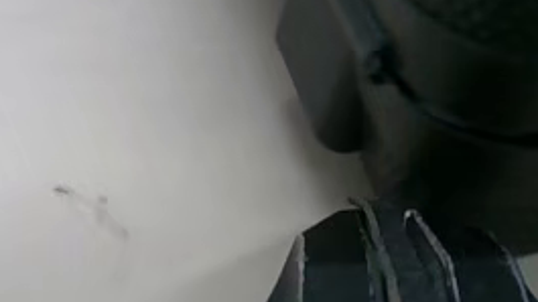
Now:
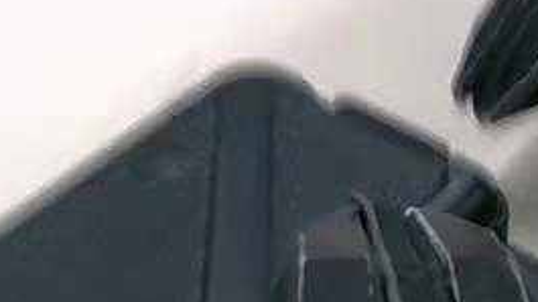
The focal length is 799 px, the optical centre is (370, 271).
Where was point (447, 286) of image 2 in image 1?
on the gripper
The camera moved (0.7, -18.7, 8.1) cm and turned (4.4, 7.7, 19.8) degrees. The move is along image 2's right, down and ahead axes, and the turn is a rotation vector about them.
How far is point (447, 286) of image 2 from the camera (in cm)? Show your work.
In image 1: it moves with the camera, so can't triangulate
Depth ≈ 6.8 cm
